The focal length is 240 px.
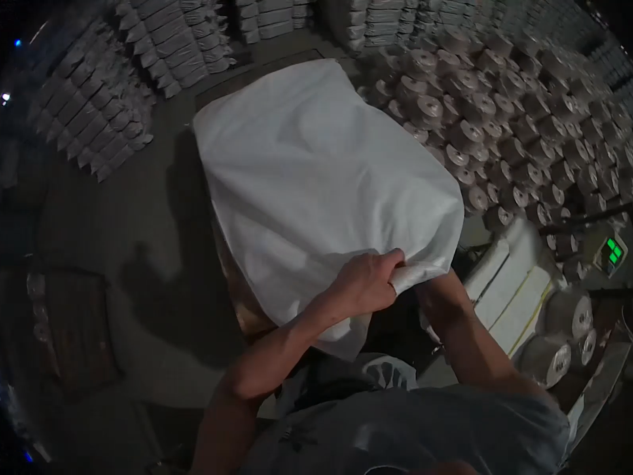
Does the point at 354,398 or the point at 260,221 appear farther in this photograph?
the point at 260,221

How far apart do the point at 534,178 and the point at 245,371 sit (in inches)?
73.70

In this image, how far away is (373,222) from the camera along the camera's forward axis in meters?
0.445

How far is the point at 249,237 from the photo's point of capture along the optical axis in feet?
1.897

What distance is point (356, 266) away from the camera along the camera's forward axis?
0.365 m

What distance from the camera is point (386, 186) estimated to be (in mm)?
445

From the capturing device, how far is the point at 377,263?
1.143 feet

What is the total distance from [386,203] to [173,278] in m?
1.819

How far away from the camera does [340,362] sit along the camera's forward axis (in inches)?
21.49

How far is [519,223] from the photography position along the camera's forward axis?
68.7 cm

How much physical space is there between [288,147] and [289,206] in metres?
0.154

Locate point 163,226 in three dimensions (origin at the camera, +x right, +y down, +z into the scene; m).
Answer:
(-1.247, -0.089, 1.701)

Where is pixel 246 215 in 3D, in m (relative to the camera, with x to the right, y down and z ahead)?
(-0.176, -0.055, 0.593)

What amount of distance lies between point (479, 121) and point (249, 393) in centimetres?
175.1

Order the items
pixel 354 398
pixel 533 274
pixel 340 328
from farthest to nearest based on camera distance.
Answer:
pixel 533 274, pixel 340 328, pixel 354 398

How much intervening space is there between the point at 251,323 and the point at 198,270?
4.586 feet

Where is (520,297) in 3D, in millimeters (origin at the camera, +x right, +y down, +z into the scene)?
(735, 222, 635)

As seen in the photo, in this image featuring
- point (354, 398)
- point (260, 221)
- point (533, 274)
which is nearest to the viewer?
point (354, 398)

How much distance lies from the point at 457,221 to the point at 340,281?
0.891 feet

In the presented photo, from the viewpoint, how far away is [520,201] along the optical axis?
1277 mm

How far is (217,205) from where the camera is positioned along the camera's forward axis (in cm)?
68.0

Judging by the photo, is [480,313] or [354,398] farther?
[480,313]

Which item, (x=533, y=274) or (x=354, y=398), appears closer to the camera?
(x=354, y=398)
